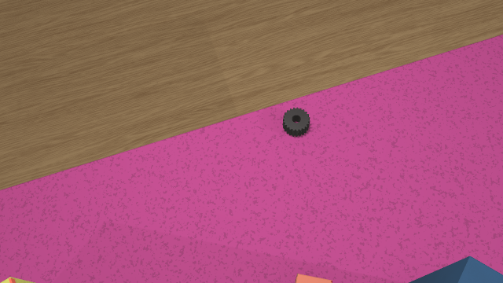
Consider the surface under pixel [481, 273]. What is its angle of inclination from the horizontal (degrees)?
0°
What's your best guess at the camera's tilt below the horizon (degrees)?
64°
